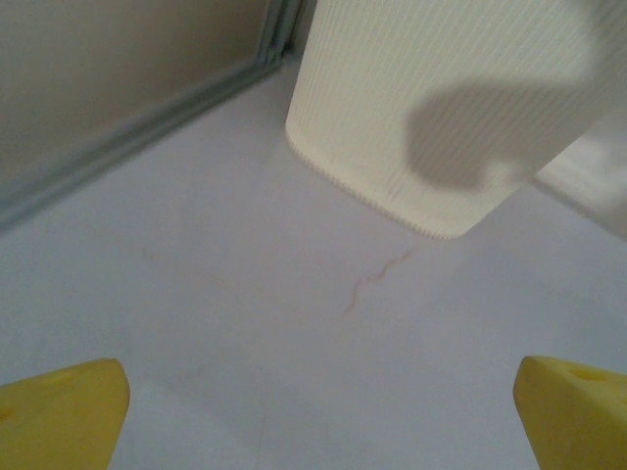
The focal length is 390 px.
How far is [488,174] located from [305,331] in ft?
0.540

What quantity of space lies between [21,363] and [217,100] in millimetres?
262

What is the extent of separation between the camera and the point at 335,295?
250mm

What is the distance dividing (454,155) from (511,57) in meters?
0.069

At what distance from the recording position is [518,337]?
0.283m

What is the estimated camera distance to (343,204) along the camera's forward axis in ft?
1.018

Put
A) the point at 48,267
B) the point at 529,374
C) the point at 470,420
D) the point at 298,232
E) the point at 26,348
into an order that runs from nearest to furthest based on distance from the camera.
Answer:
the point at 529,374, the point at 26,348, the point at 48,267, the point at 470,420, the point at 298,232

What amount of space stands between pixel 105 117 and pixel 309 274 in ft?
0.638

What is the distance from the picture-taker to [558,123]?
228mm

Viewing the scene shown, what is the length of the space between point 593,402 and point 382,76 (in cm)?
22.0

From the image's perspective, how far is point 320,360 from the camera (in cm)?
21.8

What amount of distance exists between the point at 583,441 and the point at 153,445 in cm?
16.1

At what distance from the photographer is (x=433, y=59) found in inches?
8.81

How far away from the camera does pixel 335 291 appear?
25.2 cm

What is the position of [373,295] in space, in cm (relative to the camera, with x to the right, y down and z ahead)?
(4.0, 4.1, 26.1)

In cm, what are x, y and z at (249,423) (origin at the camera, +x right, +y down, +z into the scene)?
(-3.1, 9.1, 18.4)

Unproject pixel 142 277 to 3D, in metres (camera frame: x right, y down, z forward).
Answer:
(-0.095, 0.024, 0.212)

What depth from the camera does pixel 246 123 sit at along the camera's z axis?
0.334 meters

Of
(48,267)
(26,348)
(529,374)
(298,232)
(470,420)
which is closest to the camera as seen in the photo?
(529,374)

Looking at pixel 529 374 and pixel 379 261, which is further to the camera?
pixel 379 261

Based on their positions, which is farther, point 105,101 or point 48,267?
point 105,101

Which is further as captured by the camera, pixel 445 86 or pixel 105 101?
pixel 105 101

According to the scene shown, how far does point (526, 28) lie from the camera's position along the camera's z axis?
0.641ft
